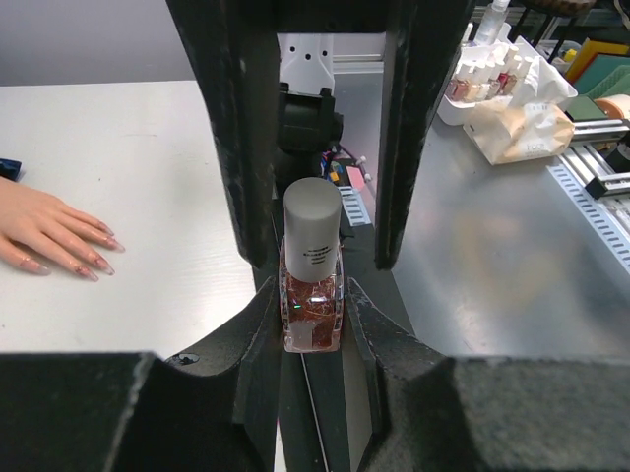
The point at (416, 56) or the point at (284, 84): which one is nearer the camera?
The point at (416, 56).
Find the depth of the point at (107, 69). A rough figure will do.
649 millimeters.
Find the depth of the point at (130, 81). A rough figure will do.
668 millimeters.
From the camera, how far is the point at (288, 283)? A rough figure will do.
124 millimeters.
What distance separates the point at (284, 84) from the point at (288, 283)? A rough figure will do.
340 millimeters.
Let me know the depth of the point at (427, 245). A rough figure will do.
514 millimeters.
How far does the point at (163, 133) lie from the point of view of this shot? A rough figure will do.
581 millimeters.
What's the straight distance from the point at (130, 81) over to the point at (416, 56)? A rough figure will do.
726 millimeters.
